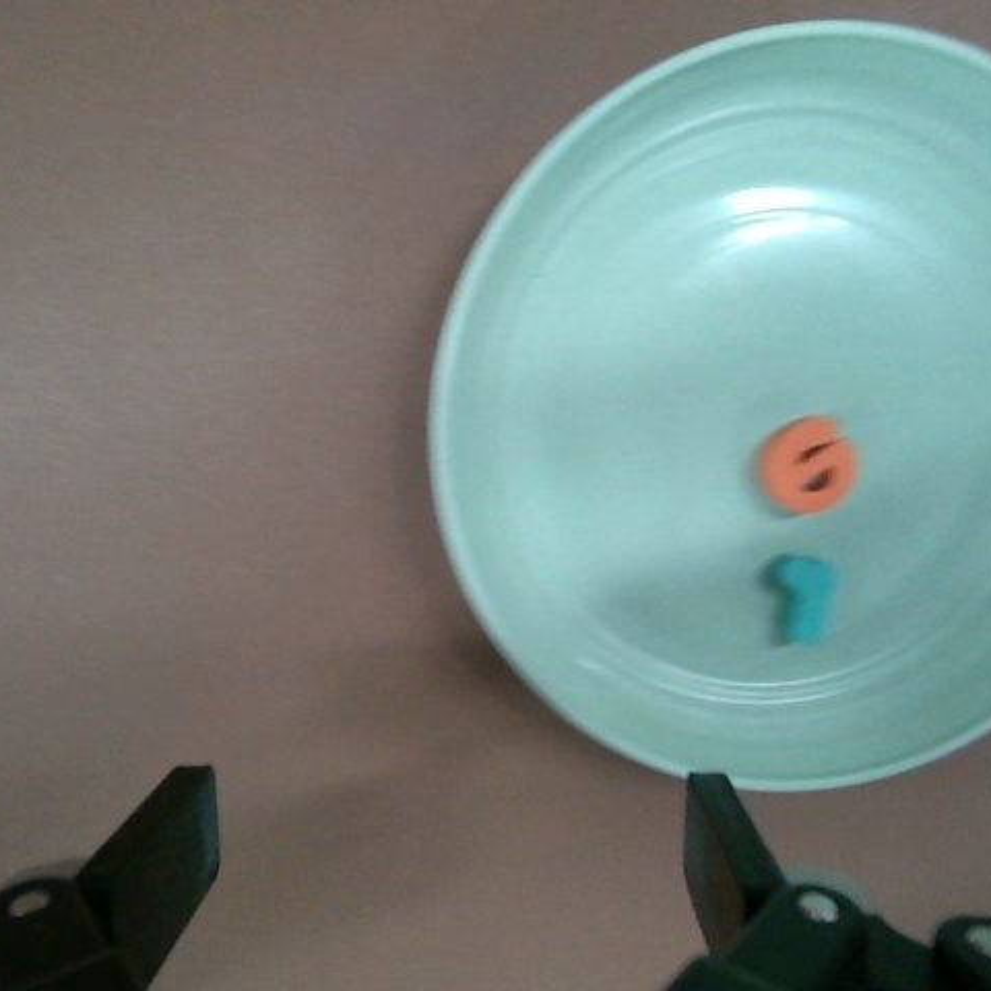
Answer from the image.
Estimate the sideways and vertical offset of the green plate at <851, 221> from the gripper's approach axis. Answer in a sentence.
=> The gripper should go 105 millimetres right and 129 millimetres up.
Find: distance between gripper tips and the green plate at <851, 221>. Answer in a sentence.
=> The gap is 179 millimetres.
